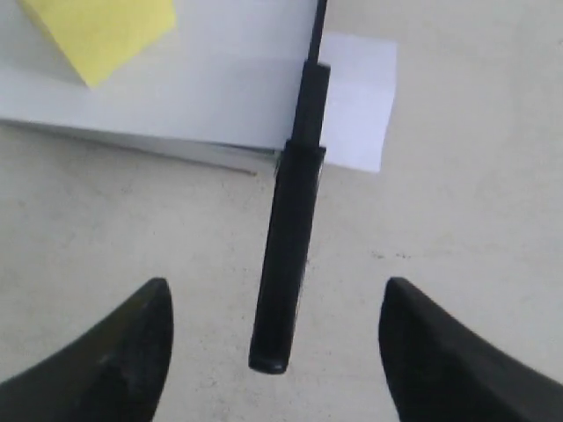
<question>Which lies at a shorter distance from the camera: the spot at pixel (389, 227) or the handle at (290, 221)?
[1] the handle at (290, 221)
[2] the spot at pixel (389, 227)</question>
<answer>[1]</answer>
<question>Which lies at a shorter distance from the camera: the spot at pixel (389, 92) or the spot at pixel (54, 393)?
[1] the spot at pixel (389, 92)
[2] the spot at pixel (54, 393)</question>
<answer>[2]</answer>
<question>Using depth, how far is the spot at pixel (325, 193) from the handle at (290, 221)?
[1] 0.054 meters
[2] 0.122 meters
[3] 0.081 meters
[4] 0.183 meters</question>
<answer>[3]</answer>
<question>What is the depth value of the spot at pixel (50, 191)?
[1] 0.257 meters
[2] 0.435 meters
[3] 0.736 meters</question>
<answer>[1]</answer>
